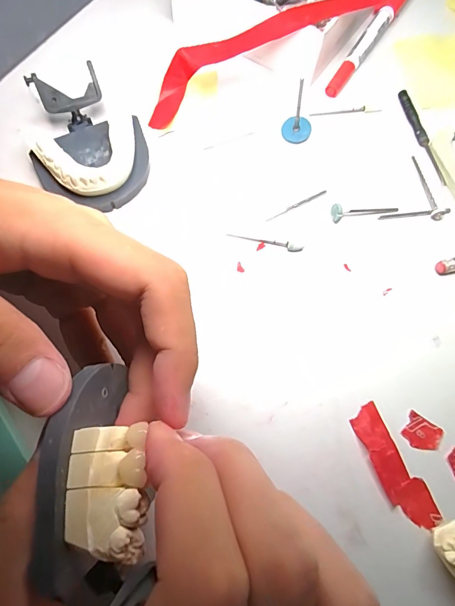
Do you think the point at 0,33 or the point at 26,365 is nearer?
the point at 26,365

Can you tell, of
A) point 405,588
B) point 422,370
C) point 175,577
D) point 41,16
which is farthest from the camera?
point 41,16

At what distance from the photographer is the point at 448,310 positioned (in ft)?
0.693

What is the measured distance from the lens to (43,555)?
10.0 centimetres

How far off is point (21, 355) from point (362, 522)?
164mm

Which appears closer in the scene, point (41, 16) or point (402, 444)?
point (402, 444)

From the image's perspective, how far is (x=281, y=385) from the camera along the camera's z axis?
197 mm

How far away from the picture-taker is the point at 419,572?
17.1cm

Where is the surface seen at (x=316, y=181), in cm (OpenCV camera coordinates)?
(5.6, -7.7, 23.3)

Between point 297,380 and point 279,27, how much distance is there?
21.7 centimetres

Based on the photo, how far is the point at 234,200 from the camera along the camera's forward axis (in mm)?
228

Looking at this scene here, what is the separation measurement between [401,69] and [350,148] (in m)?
0.080

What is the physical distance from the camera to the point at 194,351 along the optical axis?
0.119m

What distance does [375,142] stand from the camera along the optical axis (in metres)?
0.244

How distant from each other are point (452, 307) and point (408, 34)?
216mm

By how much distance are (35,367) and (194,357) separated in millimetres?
49

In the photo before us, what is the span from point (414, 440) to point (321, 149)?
18.0cm

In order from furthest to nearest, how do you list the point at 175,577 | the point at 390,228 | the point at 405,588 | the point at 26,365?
1. the point at 390,228
2. the point at 405,588
3. the point at 26,365
4. the point at 175,577

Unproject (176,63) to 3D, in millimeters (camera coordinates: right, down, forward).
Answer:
(-34, -160, 237)

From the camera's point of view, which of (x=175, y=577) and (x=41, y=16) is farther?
(x=41, y=16)

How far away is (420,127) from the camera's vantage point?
24.4cm

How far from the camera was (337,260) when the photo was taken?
8.56 inches

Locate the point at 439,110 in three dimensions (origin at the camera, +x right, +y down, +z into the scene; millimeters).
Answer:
(144, -132, 253)
